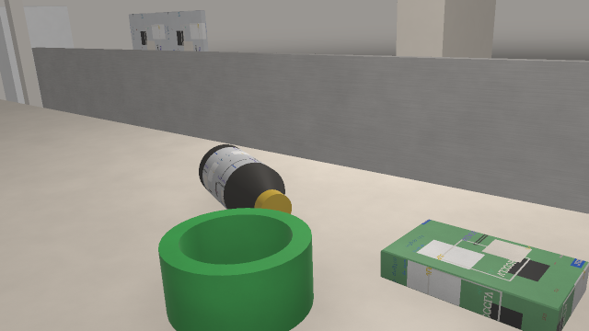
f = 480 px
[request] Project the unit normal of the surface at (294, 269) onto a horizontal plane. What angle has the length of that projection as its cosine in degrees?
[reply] 0°
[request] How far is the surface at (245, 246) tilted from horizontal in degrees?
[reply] 90°
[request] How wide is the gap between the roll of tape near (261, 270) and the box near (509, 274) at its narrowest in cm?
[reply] 5 centimetres
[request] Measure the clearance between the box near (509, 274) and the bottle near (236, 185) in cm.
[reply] 10 centimetres
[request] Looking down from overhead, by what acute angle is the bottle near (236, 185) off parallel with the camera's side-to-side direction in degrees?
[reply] 63°
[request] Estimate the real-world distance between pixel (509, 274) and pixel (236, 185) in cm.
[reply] 23 centimetres
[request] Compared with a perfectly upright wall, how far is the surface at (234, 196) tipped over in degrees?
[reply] 13°
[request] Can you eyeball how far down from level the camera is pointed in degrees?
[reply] 17°
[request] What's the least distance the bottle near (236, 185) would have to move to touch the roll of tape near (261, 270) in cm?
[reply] 3 centimetres
